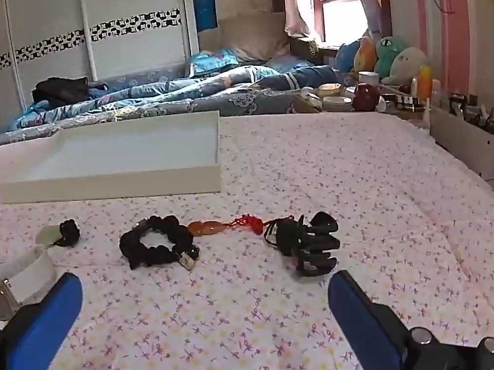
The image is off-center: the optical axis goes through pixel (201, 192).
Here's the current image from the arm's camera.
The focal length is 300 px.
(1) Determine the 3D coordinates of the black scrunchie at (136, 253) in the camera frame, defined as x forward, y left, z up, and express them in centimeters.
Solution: (24.2, 5.6, -5.6)
